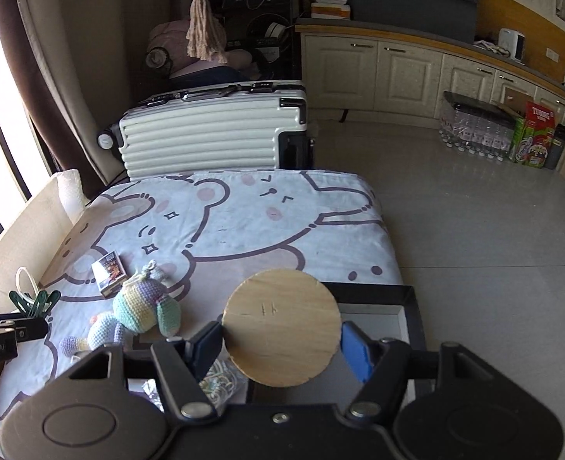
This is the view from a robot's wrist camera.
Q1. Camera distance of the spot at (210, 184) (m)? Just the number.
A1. 0.654

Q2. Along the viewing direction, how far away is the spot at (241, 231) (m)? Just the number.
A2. 0.523

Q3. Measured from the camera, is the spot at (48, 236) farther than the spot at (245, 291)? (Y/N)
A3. Y

